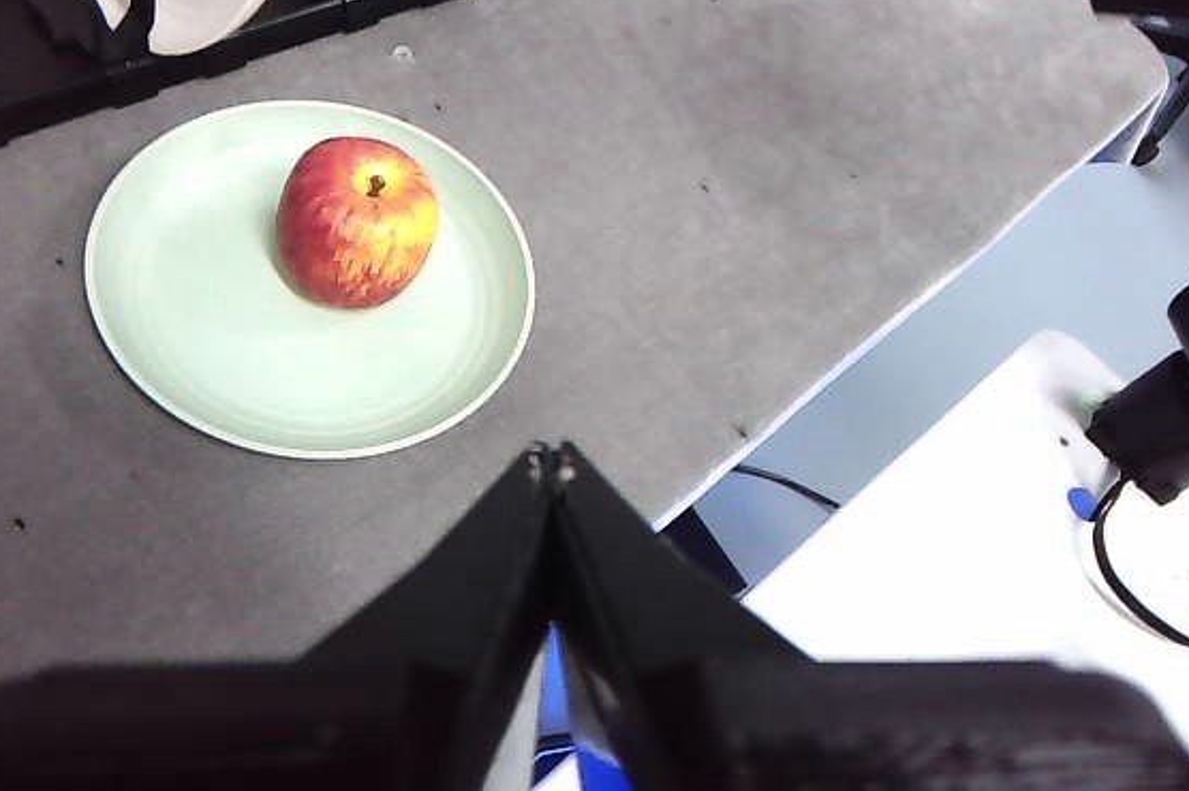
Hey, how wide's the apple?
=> about 6.8 cm
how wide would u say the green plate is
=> about 19.8 cm
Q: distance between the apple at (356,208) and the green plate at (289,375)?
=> about 8.2 cm
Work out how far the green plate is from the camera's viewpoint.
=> about 43.4 cm
